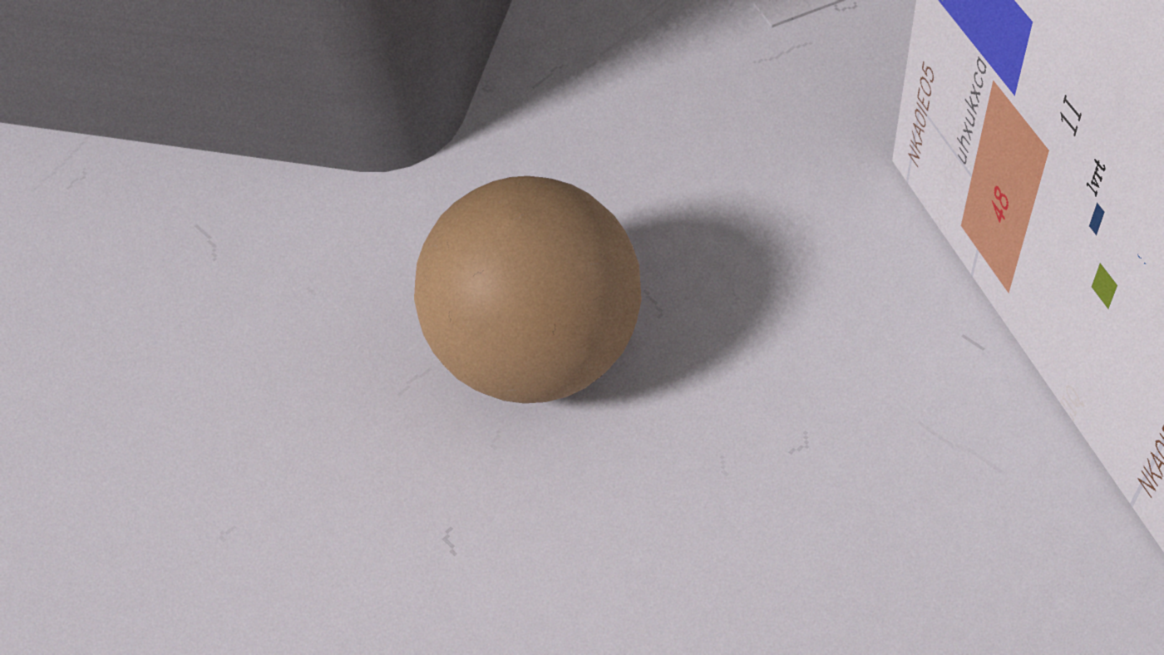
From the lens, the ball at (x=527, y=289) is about 24.1 cm away.
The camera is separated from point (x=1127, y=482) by 24.8 cm.
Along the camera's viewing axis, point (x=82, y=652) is 24.9 cm out.
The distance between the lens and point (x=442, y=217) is 25.6 cm.
